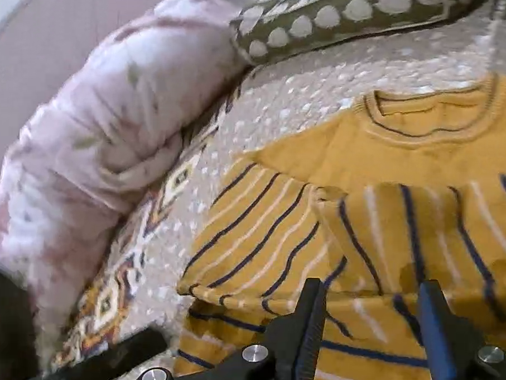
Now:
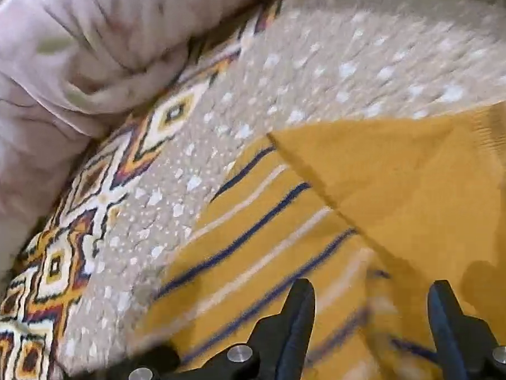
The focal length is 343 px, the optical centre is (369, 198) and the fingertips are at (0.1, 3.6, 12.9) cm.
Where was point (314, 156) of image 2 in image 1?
[271, 161]
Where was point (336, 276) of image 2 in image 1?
[303, 211]
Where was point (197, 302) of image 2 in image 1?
[219, 254]
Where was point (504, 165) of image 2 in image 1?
[371, 125]
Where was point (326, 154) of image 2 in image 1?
[276, 158]
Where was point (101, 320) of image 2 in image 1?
[146, 311]
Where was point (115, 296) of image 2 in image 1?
[156, 291]
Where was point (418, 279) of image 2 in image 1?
[335, 193]
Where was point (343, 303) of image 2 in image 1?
[302, 220]
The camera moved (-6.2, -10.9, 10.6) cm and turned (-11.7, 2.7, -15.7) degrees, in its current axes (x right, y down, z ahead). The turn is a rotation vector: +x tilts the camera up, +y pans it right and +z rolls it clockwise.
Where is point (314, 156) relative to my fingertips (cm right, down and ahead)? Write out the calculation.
Match in image 1: (271, 161)
Lens distortion: small
Without the rotation = (271, 161) rotated by (11.7, -2.7, 15.7) degrees = (272, 57)
Parallax in y = 57 - 156 = -99 px
Pixels from centre = 57 - 198 = -141 px
Depth = (focal length × move down - pixels from centre × move ahead) / parallax = (343 × (-10.9) - (-141) × 10.6) / (-99) = (-3738.7 - (-1494.6)) / (-99) = -2244.1 / (-99) = 22.7 cm
Right of the camera = (x - centre x) × depth / focal length = (314 - 369) × 22.7 / 343 = -3.6 cm
Down from the camera = (y - centre y) × depth / focal length = (156 - 198) × 22.7 / 343 = -2.8 cm
Offset = (right, down, depth) - fingertips = (-3.6, -2.8, 22.7) - (0.1, 3.6, 12.9) = (-3.7, -6.4, 9.8) cm
Would closing now pinch that exact spot? no
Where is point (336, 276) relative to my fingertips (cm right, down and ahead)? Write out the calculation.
Match in image 1: (303, 211)
Lens distortion: small
Without the rotation = (303, 211) rotated by (11.7, -2.7, 15.7) degrees = (293, 120)
Parallax in y = 120 - 276 = -156 px
Pixels from centre = 120 - 198 = -78 px
Depth = (focal length × move down - pixels from centre × move ahead) / parallax = (343 × (-10.9) - (-78) × 10.6) / (-156) = (-3738.7 - (-826.8)) / (-156) = -2911.9 / (-156) = 18.7 cm
Right of the camera = (x - centre x) × depth / focal length = (336 - 369) × 18.7 / 343 = -1.8 cm
Down from the camera = (y - centre y) × depth / focal length = (276 - 198) × 18.7 / 343 = 4.3 cm
Offset = (right, down, depth) - fingertips = (-1.8, 4.3, 18.7) - (0.1, 3.6, 12.9) = (-1.9, 0.7, 5.8) cm
Would closing now pinch that exact spot? no
